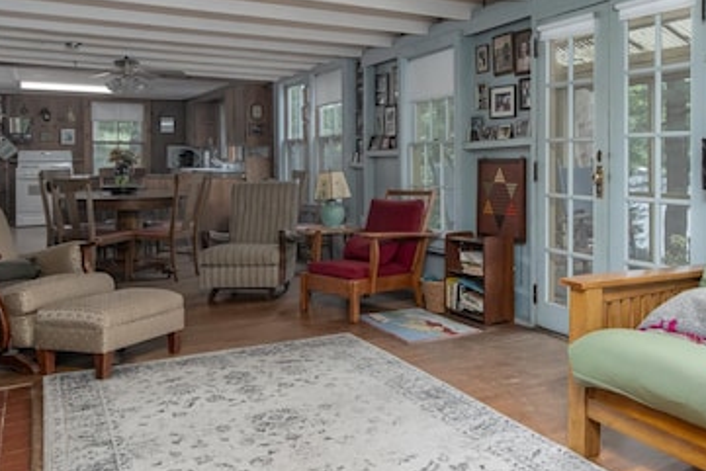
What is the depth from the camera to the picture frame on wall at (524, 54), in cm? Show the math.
Edges: (522, 29), (524, 75)
Real span parallel to the image plane ≈ 32.4 cm
Span in the image = √((524 - 522)² + (75 - 29)²) = 46 px
Focal length ≈ 670 px
Distance = focal length × real span / span in the image = 670 × 32.4 / 46 = 471.9 cm
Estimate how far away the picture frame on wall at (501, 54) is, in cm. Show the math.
Edges: (502, 34), (503, 75)
Real span parallel to the image plane ≈ 30.8 cm
Span in the image = √((503 - 502)² + (75 - 34)²) = 41 px
Distance = focal length × real span / span in the image = 670 × 30.8 / 41 = 503.3 cm
